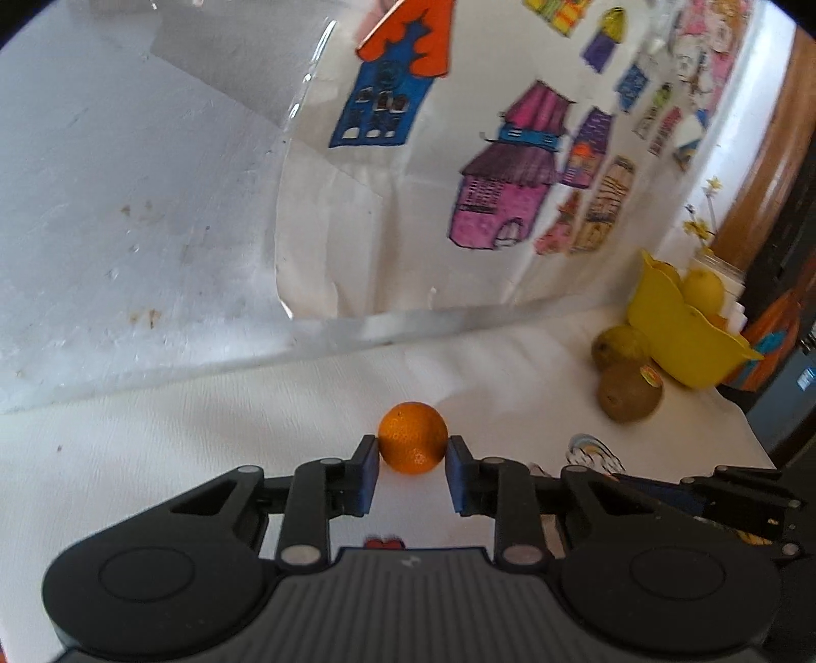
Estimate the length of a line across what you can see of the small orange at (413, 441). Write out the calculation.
True size ≈ 3.0 cm
Edge pixels: (408, 402), (418, 475)
Apparent size = √((418 − 408)² + (475 − 402)²) = 74 px
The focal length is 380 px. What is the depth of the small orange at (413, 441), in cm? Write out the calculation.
Depth = focal length × true size ÷ apparent size = 380 × 3.0 ÷ 74 = 15.4 cm
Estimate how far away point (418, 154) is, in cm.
15.6
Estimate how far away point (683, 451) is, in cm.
28.6
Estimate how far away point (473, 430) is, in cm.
21.4
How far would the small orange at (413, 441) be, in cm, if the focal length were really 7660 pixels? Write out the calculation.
Depth = focal length × true size ÷ apparent size = 7660 × 3.0 ÷ 74 = 310.5 cm
